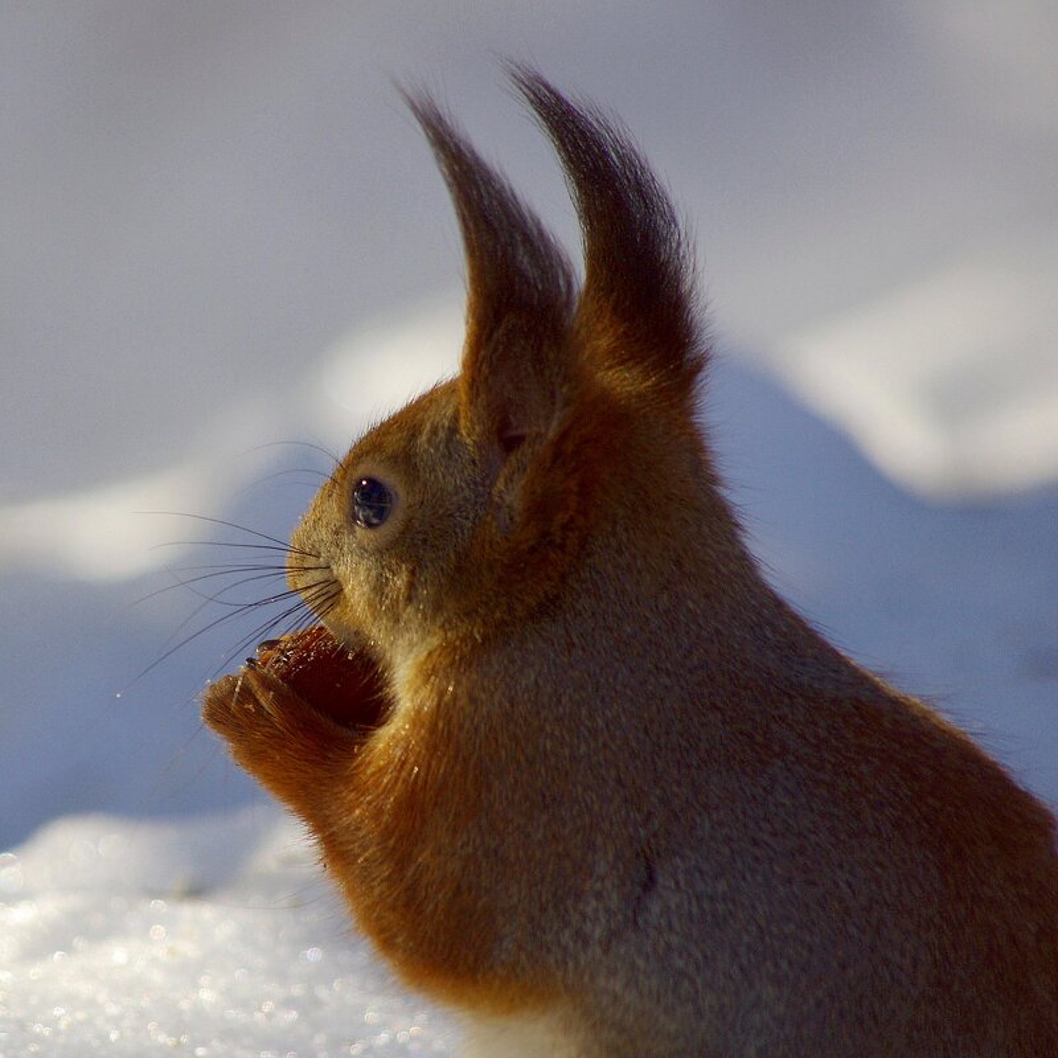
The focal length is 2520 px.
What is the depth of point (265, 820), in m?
0.52
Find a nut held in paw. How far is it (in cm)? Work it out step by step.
Pixel: (327, 676)
Edge pixels: (267, 640), (384, 710)
Size in the image = sqrt((384 - 267)^2 + (710 - 640)^2) = 136 px
Actual size ≈ 2.2 cm
Distance from the camera = focal length * actual size / size in the image = 2520 * 2.2 / 136 = 40.8 cm
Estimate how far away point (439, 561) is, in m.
0.38
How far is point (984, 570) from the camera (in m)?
0.58
